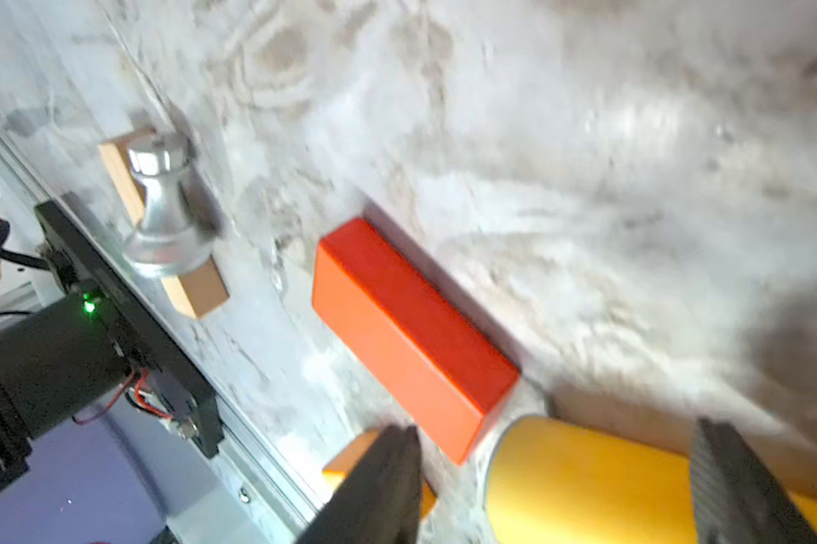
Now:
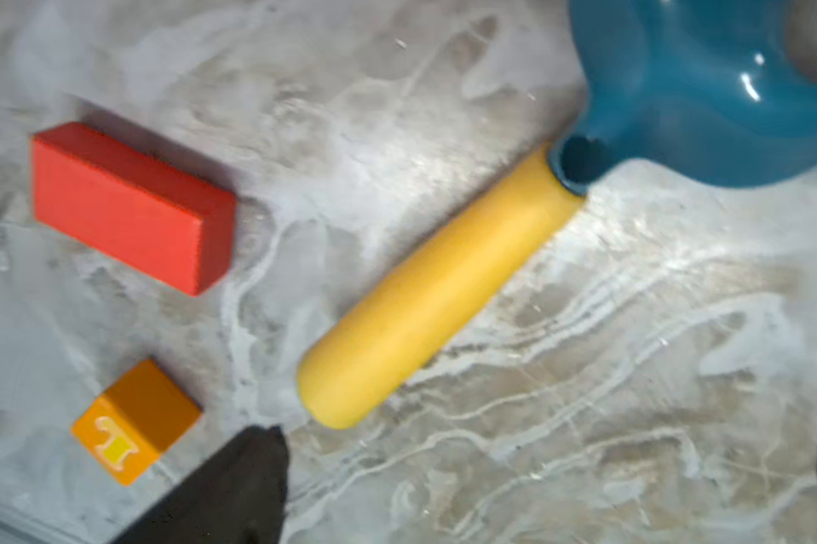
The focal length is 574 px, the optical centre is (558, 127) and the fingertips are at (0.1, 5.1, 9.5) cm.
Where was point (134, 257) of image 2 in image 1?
[408, 404]
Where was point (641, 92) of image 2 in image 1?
out of view
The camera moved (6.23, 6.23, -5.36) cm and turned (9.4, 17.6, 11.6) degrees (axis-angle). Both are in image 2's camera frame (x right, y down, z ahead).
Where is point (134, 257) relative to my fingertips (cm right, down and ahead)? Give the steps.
Match in image 1: (408, 404)
Lens distortion: small
Without the rotation = (408, 404) rotated by (-9.4, -17.6, -11.6) degrees = (255, 633)
Shift in y = 633 - 257 = 376 px
Pixels from centre = 633 - 127 = 506 px
Depth = (focal length * move down - pixels from centre * move ahead) / shift = (574 * 6.23 - 506 * (-5.36)) / 376 = (3576.02 - (-2712.16)) / 376 = 6288.18 / 376 = 16.7 cm
Right of the camera ≈ -12.4 cm
Down from the camera ≈ 3.5 cm
From the fingertips = (right, down, depth) - fingertips = (-12.4, 3.5, 16.7) - (0.1, 5.1, 9.5) = (-12.5, -1.6, 7.2) cm
Is that point where the fingertips would close? no
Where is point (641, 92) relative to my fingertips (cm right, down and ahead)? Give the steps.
Match in image 1: out of view, so can't triangulate
Depth by eye ≈ 12.8 cm
Right of the camera = (x - centre x) * depth / focal length = (641 - 558) * 12.8 / 574 = 1.9 cm
Down from the camera = (y - centre y) * depth / focal length = (92 - 127) * 12.8 / 574 = -0.8 cm
From the fingertips = (right, down, depth) - fingertips = (1.9, -0.8, 12.8) - (0.1, 5.1, 9.5) = (1.8, -5.9, 3.3) cm
Is that point where the fingertips would close? no
